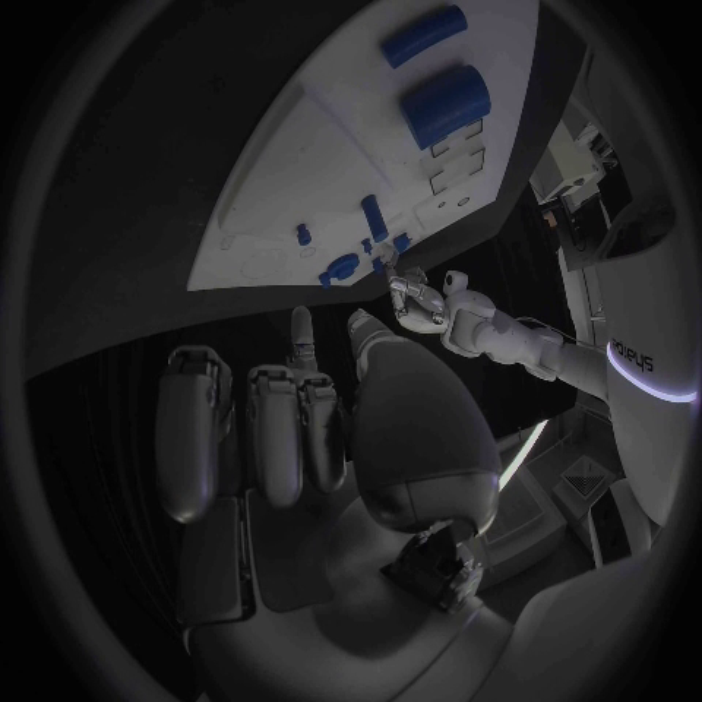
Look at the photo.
Operator: How far off is the surface at (231, 261) from whoever took this picture? A rough figure will do. Answer in a sentence.
Robot: Along the camera's viewing axis, the surface at (231, 261) is 208 mm out.
Operator: Give me the depth of the surface at (484, 250). A rough figure will do. Answer in a sentence.
Robot: Measured from the camera, the surface at (484, 250) is 1326 mm away.
Operator: Which one is farther, camera-wise: the surface at (214, 268) or the surface at (233, 198)? Answer in a sentence.
Robot: Of the surface at (214, 268) and the surface at (233, 198), the more distant from the viewpoint is the surface at (214, 268).
Operator: So is the surface at (514, 243) further from the camera than 3000 mm, would you say?
Robot: no
Operator: which of the surface at (388, 202) and the surface at (364, 266) does the camera see from farther away
Answer in a sentence.
Robot: When the surface at (388, 202) and the surface at (364, 266) are compared by camera distance, the farther is the surface at (364, 266).
Operator: Compute the norm of the vector from the surface at (364, 266) to the surface at (231, 261). A rough figure will do. Answer in a sentence.
Robot: A straight line from the surface at (364, 266) to the surface at (231, 261) would be 310 mm long.
